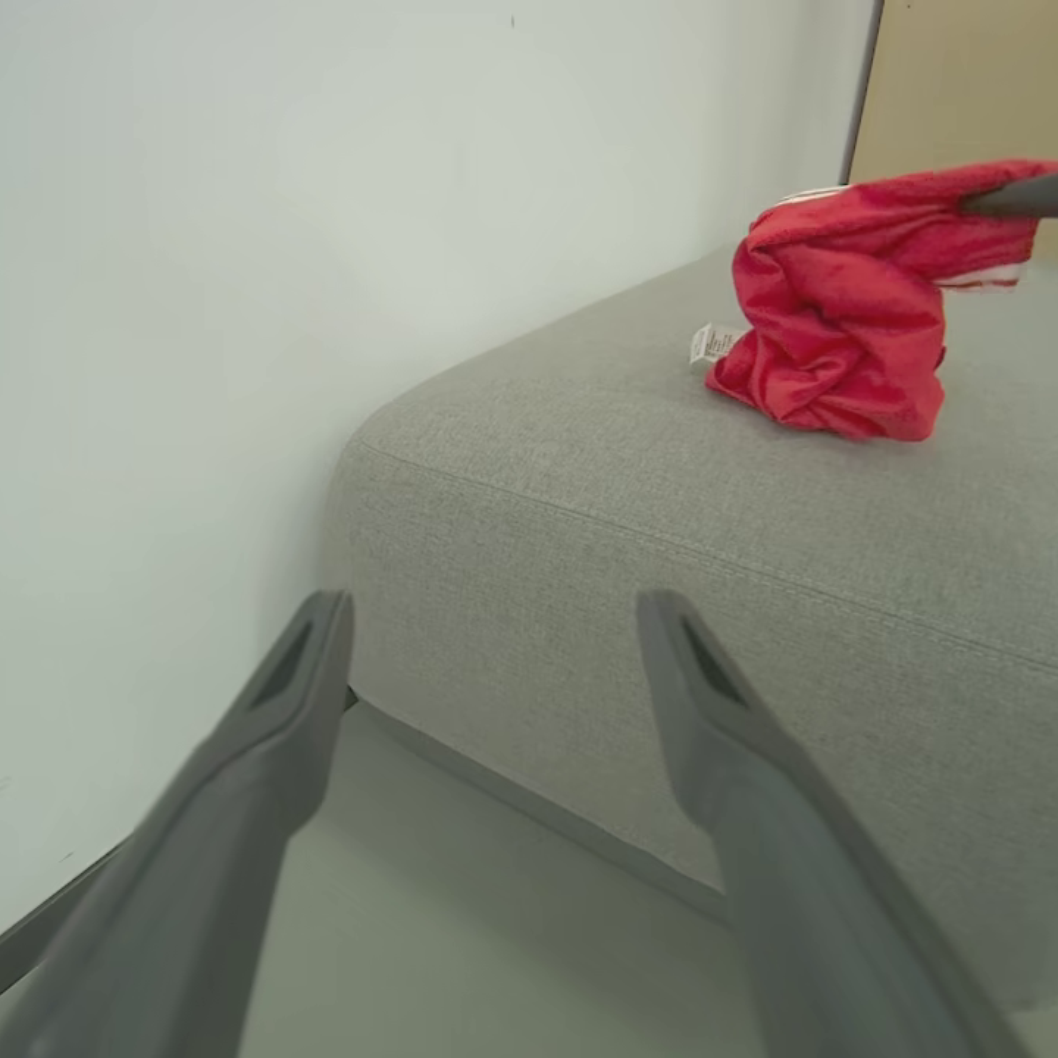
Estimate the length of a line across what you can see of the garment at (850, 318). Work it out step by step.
Actual size ≈ 14.8 cm
Endpoints: (797, 427), (921, 174)
Apparent size = √((921 − 797)² + (427 − 174)²) = 282 px
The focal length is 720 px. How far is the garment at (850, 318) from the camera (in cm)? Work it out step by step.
Distance = focal length × actual size / apparent size = 720 × 14.8 / 282 = 37.8 cm
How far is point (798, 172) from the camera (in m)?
1.414
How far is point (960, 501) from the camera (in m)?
0.384
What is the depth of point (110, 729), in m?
0.520
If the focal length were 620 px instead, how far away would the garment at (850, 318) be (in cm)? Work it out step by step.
Distance = focal length × actual size / apparent size = 620 × 14.8 / 282 = 32.5 cm
